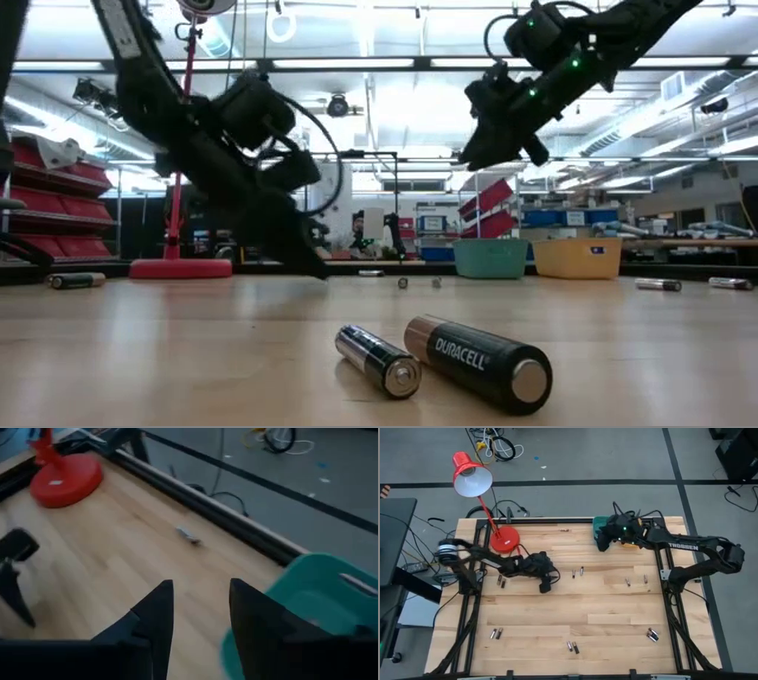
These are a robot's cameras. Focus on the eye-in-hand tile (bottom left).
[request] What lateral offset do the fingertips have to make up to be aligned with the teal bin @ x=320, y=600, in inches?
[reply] 5.9 to the right
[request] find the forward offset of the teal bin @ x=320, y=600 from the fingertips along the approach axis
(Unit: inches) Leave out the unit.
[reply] 5.1
